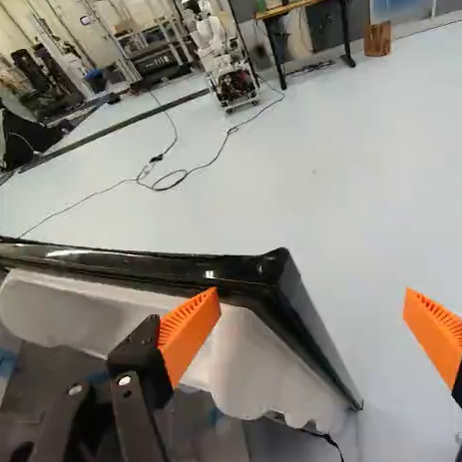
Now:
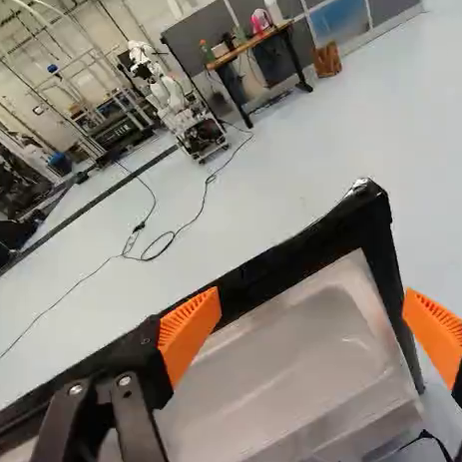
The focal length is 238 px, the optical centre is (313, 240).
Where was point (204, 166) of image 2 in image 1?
[230, 115]
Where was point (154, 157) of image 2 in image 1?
[185, 95]
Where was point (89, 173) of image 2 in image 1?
[121, 96]
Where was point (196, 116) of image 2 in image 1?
[233, 63]
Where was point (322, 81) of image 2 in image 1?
[368, 59]
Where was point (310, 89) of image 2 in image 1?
[353, 64]
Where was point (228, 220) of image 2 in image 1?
[238, 172]
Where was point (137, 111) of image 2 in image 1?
[179, 44]
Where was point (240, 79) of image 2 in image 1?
[286, 36]
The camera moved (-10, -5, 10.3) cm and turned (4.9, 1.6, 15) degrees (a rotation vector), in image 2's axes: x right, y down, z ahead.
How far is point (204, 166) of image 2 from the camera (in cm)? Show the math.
Match in image 1: (230, 115)
Lens distortion: small
Without the rotation = (230, 115) rotated by (-4.9, -1.6, -15) degrees = (199, 164)
Disparity in x = 199 - 204 = -5 px, too small to triangulate
Depth by eye ~ 269.1 cm
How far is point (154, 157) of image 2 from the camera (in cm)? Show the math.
Match in image 1: (185, 95)
Lens distortion: small
Without the rotation = (185, 95) rotated by (-4.9, -1.6, -15) degrees = (152, 156)
Disparity in x = 152 - 154 = -2 px, too small to triangulate
Depth by eye ~ 373.4 cm
